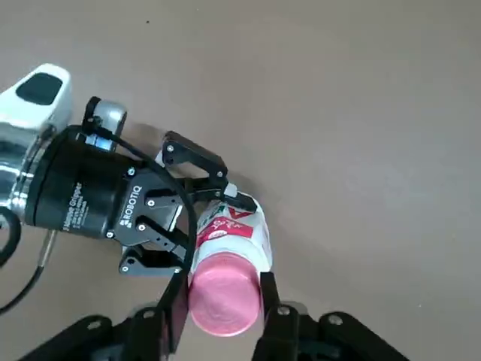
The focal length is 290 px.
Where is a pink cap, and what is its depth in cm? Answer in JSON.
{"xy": [224, 292], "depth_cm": 13.8}
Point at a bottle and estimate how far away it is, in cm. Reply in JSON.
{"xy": [233, 255], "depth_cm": 15.0}
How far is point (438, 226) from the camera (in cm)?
35.9
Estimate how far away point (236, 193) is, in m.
0.246
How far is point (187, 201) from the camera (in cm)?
21.0
